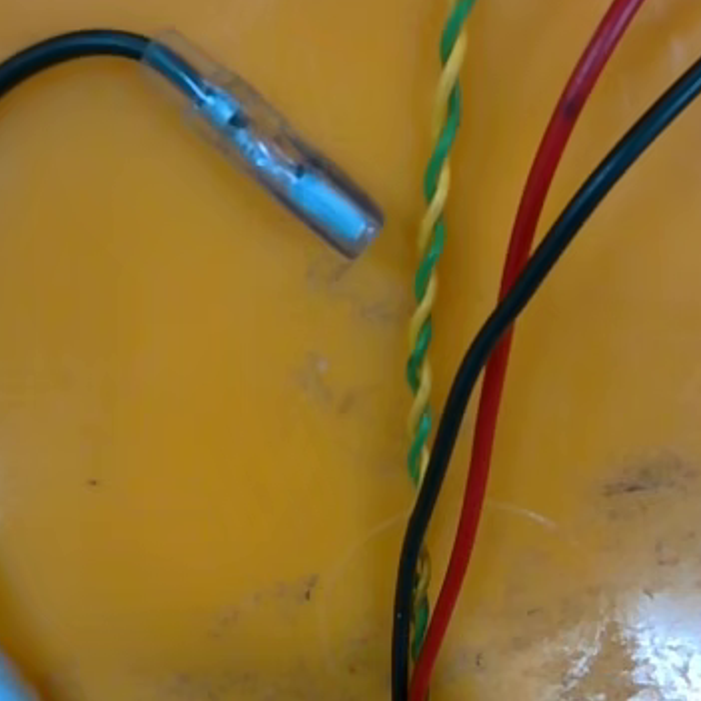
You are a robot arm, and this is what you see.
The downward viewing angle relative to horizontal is 70 deg.
